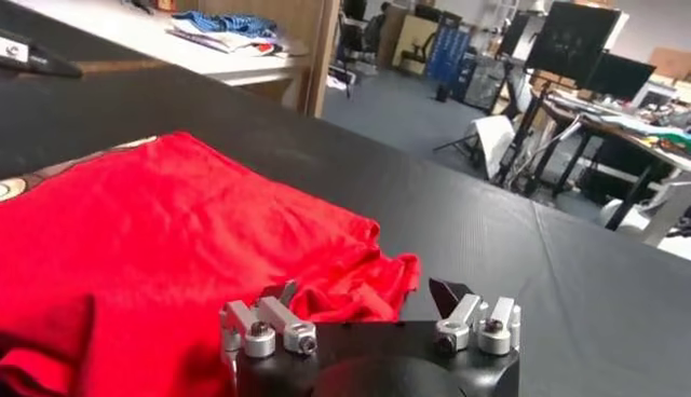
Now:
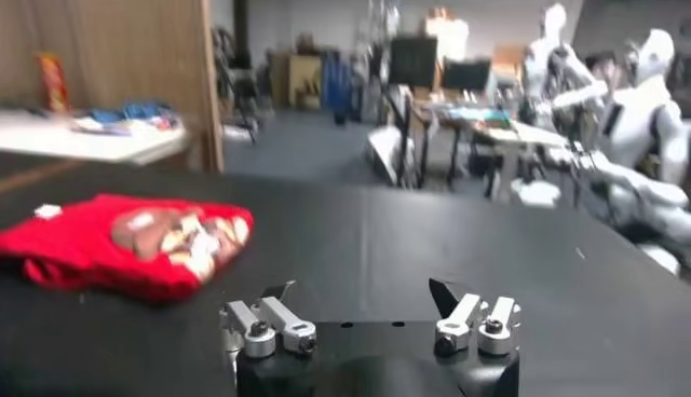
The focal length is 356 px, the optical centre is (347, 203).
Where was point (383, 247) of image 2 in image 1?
[612, 355]
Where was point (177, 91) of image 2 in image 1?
[290, 15]
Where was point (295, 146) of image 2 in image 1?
[389, 111]
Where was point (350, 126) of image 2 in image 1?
[451, 105]
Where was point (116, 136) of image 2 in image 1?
[211, 49]
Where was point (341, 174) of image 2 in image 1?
[432, 154]
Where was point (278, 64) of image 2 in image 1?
[391, 20]
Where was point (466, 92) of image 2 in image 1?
[610, 98]
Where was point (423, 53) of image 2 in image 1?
[592, 33]
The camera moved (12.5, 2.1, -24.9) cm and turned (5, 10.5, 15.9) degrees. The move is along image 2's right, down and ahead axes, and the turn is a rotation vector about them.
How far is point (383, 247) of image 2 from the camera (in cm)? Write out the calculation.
Same point in image 1: (612, 355)
Lens distortion: small
Without the rotation = (612, 355) rotated by (-5, -10.5, -15.9) degrees = (560, 308)
Parallax in x = 560 - 383 = 177 px
Pixels from centre = 560 - 347 = 213 px
Depth = (focal length × move right - pixels from centre × move ahead) / parallax = (356 × 12.5 - 213 × (-24.9)) / 177 = (4450 - (-5303.7)) / 177 = 9753.7 / 177 = 55.1 cm
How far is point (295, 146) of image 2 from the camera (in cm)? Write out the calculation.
Same point in image 1: (389, 111)
Lens distortion: small
Without the rotation = (389, 111) rotated by (-5, -10.5, -15.9) degrees = (302, 144)
Parallax in x = 302 - 295 = 7 px, too small to triangulate
Estimated depth ≈ 458.0 cm
